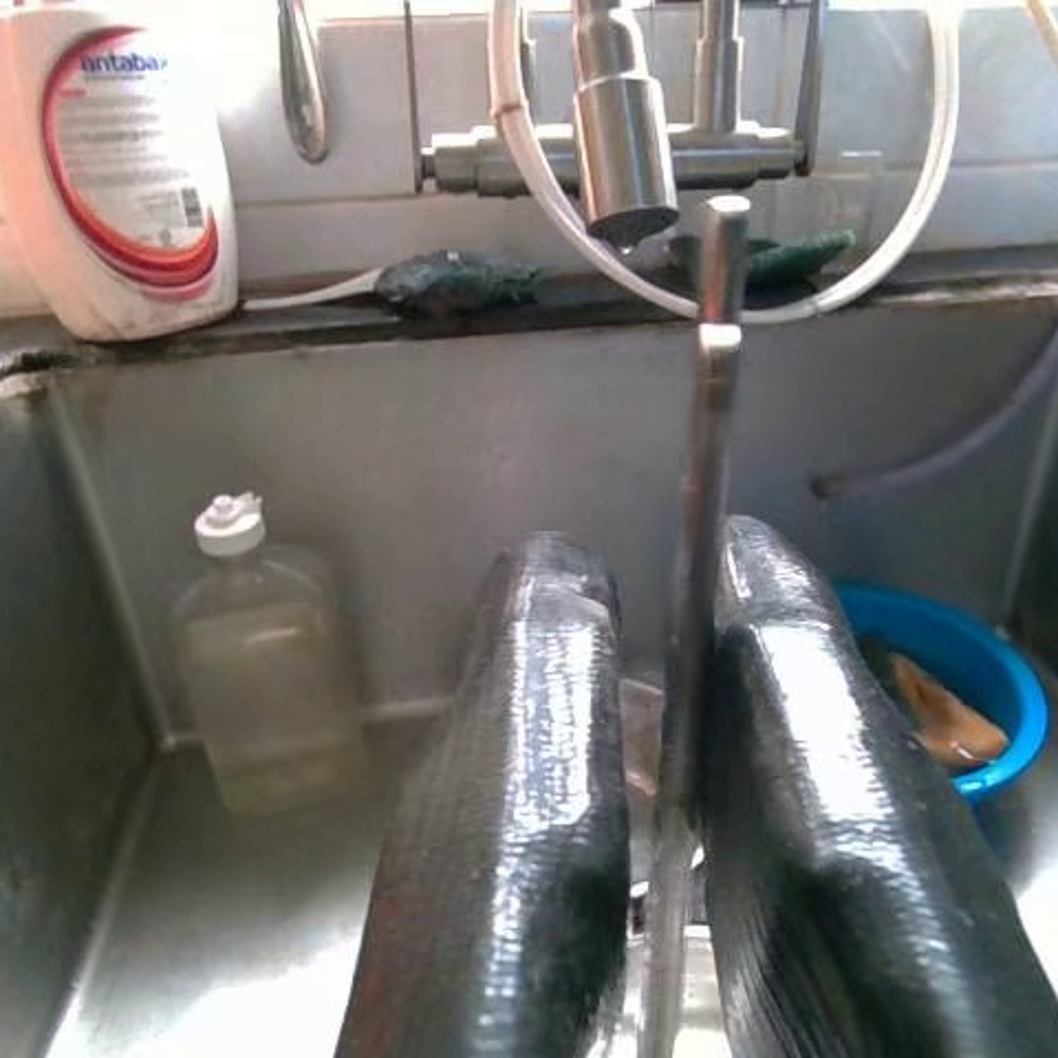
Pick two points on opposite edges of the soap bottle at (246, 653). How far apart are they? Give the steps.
True span ≈ 7.7 cm
Edge pixels: (178, 666), (349, 634)
Span in the image = sqrt((349 - 178)^2 + (666 - 634)^2) = 174 px
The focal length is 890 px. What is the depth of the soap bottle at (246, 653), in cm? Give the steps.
Distance = focal length * true span / span in the image = 890 * 7.7 / 174 = 39.4 cm
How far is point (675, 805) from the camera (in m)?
0.08
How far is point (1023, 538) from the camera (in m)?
0.50
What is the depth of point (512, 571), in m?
0.08
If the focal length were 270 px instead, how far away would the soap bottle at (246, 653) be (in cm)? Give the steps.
Distance = focal length * true span / span in the image = 270 * 7.7 / 174 = 11.9 cm
